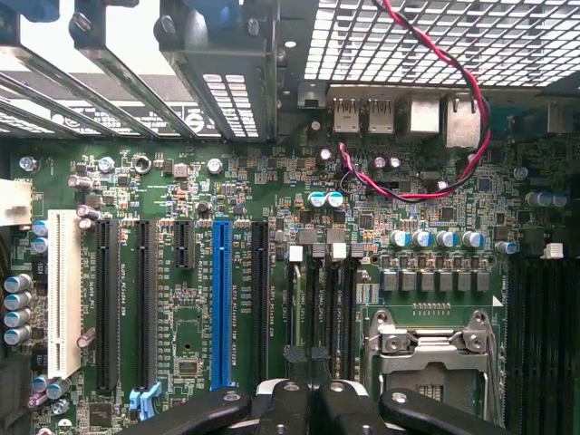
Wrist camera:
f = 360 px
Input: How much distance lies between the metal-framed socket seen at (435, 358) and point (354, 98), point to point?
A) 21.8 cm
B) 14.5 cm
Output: B)
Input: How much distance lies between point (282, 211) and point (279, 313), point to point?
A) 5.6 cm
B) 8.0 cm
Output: A)
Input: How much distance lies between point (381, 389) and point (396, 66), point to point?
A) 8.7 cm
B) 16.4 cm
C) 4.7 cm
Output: B)
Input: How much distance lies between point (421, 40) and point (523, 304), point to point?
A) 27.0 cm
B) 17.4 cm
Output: B)
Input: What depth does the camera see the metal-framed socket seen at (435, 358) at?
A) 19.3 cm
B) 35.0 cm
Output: A)
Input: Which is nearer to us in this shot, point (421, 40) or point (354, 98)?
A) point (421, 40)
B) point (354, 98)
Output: A)
